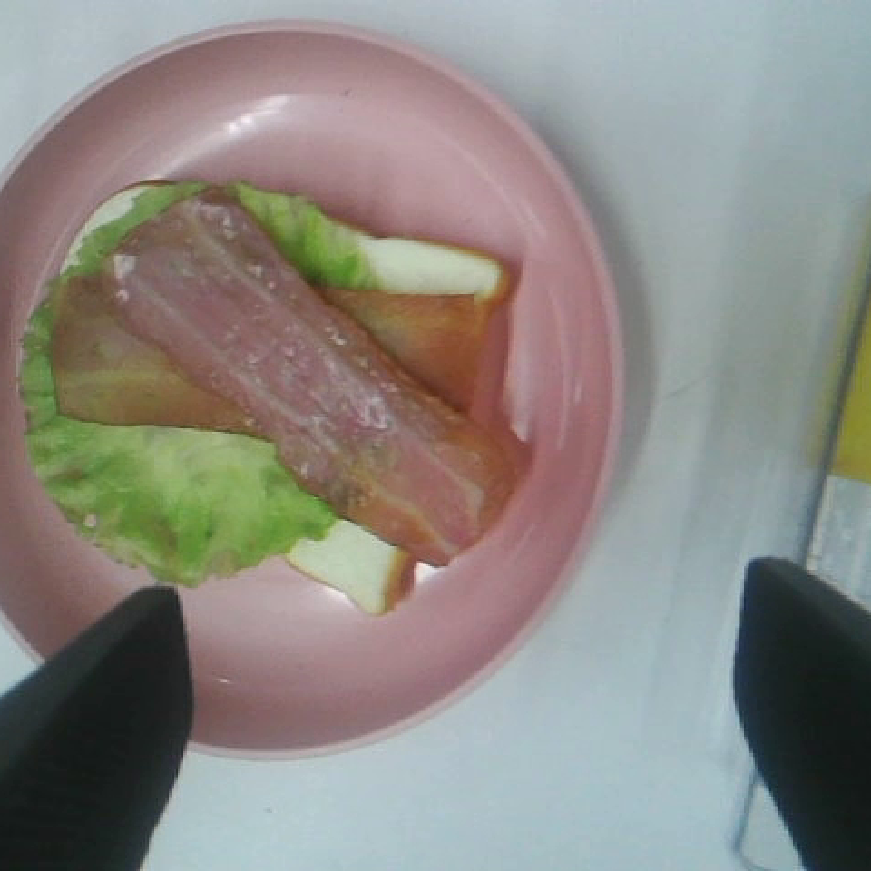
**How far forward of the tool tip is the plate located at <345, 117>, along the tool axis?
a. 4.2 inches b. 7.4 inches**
b

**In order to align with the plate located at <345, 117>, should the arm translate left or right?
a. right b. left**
b

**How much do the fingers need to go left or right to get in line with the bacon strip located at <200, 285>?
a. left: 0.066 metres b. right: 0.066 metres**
a

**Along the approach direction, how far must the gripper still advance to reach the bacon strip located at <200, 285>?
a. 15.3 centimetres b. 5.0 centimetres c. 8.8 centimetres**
a

